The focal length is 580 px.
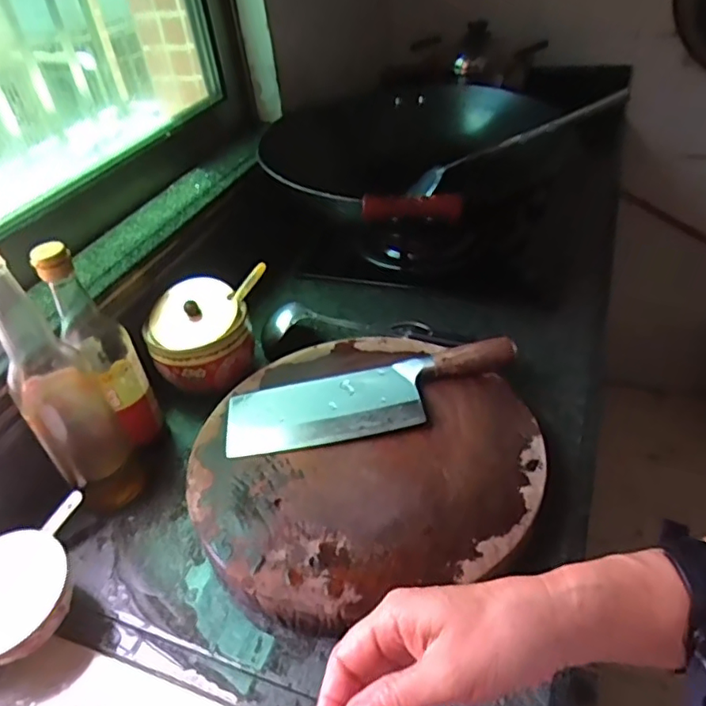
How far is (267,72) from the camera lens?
96.0cm

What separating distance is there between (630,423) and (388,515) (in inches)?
57.18

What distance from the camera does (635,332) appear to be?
1680 millimetres

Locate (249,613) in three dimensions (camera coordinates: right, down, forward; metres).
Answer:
(-0.089, 0.224, 0.502)

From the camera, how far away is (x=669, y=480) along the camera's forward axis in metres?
1.618

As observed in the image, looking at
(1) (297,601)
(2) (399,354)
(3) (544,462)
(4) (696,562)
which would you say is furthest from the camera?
(2) (399,354)

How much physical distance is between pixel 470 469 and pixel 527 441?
6.8 centimetres

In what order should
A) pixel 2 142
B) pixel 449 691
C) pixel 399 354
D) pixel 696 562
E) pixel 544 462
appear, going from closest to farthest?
pixel 449 691 → pixel 696 562 → pixel 544 462 → pixel 399 354 → pixel 2 142

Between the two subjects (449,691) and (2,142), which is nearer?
(449,691)

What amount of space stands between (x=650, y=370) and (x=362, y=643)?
1.671 meters

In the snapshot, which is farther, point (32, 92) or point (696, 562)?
point (32, 92)

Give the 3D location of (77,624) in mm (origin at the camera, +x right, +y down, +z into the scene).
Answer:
(-241, 238, 510)

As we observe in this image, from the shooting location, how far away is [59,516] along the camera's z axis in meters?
0.569

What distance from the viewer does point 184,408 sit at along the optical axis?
699 mm

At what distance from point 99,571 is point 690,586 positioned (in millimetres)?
492

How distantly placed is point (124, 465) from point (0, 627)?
192 millimetres

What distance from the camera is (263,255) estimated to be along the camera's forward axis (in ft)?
2.847

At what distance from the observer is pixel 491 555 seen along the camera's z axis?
0.477 m

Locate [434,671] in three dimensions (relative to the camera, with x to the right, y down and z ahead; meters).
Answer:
(0.039, 0.151, 0.276)

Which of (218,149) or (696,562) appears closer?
(696,562)

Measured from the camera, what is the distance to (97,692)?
0.467m

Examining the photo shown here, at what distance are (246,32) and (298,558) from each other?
825 millimetres

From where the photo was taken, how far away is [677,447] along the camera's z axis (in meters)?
1.666
